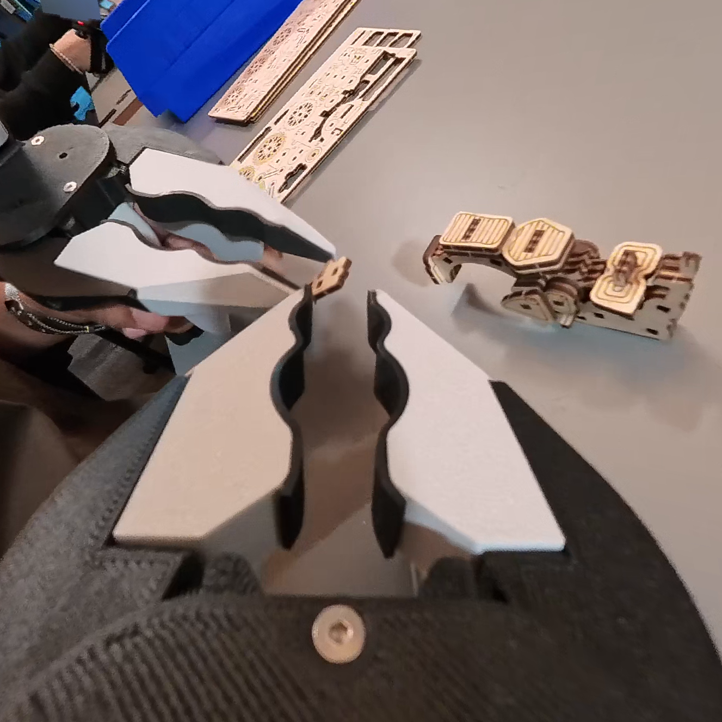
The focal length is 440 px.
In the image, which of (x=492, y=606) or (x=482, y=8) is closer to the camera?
(x=492, y=606)

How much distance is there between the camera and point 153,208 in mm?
180

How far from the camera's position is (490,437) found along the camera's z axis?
0.270ft

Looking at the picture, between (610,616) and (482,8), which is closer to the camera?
(610,616)

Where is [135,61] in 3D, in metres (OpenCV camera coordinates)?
(-0.234, -0.311, 0.423)

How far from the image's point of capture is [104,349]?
6.070ft

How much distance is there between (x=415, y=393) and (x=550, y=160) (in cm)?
16.3

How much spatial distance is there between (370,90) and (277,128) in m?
0.084

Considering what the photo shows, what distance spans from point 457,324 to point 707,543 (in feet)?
0.338

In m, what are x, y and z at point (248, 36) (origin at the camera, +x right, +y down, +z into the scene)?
(-0.126, -0.363, 0.459)

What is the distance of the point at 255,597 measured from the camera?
0.179 feet

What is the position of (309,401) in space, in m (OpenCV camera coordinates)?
(-0.025, 0.019, 0.210)

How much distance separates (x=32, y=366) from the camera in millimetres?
324

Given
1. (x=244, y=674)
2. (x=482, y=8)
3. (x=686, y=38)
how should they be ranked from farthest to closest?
(x=482, y=8) > (x=686, y=38) > (x=244, y=674)

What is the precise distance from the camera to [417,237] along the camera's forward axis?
8.67 inches

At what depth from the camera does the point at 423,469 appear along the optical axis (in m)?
0.076

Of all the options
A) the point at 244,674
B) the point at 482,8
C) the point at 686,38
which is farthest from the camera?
the point at 482,8

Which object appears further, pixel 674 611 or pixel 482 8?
pixel 482 8

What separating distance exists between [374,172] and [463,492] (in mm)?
235

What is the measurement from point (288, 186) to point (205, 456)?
0.892 ft

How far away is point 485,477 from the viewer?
7.5cm

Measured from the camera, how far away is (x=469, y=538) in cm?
6.7

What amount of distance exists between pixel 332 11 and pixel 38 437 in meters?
0.427
